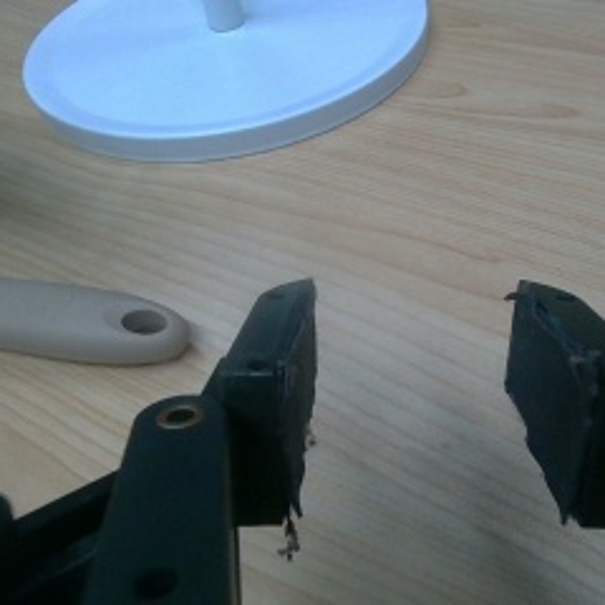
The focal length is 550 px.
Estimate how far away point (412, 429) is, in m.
0.149
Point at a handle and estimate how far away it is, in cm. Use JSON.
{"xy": [36, 318], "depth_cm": 16.2}
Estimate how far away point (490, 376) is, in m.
0.157
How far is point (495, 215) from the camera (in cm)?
19.7
